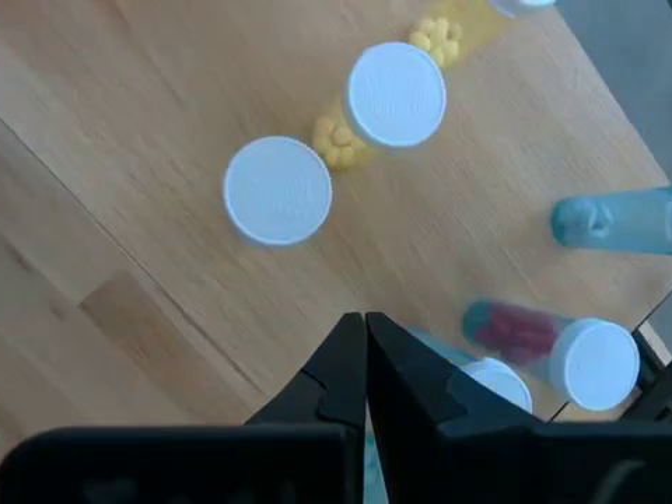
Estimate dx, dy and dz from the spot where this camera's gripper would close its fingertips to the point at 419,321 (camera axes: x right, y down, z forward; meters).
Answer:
(0.026, 0.010, 0.077)

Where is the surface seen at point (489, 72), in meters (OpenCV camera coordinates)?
(0.063, -0.074, 0.188)

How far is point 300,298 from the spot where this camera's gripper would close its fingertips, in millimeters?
68

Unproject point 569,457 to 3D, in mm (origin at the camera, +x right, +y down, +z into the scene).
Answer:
(18, 16, 36)

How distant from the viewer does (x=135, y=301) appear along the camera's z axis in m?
0.294

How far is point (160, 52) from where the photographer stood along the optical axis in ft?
0.515

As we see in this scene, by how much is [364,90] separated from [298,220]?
0.118ft

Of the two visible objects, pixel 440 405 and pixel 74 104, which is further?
pixel 74 104

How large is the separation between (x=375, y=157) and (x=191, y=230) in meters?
0.075

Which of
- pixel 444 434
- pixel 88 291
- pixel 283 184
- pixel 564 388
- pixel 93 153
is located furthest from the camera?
pixel 88 291

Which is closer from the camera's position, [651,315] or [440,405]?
[440,405]

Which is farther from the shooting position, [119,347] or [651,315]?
[119,347]

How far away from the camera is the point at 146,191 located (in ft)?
0.518

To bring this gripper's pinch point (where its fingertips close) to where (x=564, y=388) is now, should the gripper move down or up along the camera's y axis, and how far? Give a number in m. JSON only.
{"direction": "down", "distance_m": 0.021}

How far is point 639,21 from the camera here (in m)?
1.395

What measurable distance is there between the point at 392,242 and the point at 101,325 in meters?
0.212

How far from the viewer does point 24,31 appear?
0.146 metres

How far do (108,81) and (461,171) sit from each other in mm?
136

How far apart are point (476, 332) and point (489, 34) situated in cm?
10.9

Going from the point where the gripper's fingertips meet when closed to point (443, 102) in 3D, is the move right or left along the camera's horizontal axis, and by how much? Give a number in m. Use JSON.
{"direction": "right", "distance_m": 0.019}

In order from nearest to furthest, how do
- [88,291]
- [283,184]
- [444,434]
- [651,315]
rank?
[444,434] < [283,184] < [651,315] < [88,291]

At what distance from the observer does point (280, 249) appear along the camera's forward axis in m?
0.171

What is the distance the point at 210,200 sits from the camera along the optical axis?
16.3cm

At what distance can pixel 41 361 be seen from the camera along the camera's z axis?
0.282 metres

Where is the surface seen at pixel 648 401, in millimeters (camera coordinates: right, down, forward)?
(118, 56, 172)

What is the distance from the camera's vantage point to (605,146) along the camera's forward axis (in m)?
0.202
